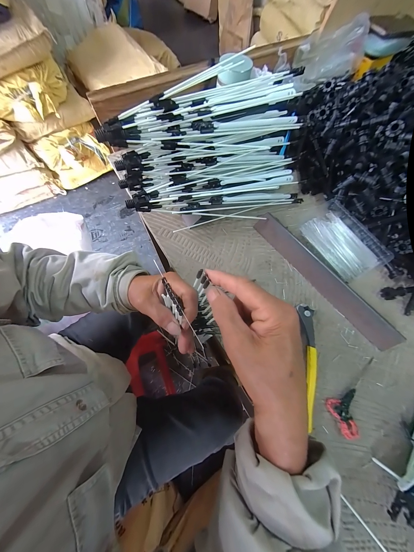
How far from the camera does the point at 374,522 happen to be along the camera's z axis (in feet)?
0.750

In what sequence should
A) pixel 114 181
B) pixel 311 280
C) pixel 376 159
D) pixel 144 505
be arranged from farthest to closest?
1. pixel 114 181
2. pixel 144 505
3. pixel 376 159
4. pixel 311 280

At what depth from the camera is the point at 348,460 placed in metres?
0.248

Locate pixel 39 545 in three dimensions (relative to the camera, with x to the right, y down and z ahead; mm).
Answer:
(-107, 172, 124)

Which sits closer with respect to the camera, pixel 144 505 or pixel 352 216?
pixel 352 216

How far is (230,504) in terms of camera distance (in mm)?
142

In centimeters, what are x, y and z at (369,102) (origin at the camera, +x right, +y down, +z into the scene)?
(31.5, -33.6, 37.6)

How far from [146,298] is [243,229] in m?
0.227

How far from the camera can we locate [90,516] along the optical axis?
0.515 ft

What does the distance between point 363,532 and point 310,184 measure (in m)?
0.520

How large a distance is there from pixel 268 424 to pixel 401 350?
0.310 metres

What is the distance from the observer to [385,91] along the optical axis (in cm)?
35.8

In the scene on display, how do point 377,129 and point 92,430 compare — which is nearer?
point 92,430

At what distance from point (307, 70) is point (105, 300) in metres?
0.703

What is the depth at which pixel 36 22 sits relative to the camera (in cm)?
84.2

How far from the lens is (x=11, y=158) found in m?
1.118

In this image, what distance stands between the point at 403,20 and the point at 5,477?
112.2 cm

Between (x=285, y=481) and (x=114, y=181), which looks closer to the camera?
(x=285, y=481)

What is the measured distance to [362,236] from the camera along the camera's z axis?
36.1 cm

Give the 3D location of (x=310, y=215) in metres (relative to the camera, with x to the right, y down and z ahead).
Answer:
(0.203, -0.119, 0.383)

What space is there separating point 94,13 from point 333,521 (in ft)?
7.400

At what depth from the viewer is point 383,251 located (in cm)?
34.1

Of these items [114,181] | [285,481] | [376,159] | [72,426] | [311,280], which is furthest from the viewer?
[114,181]
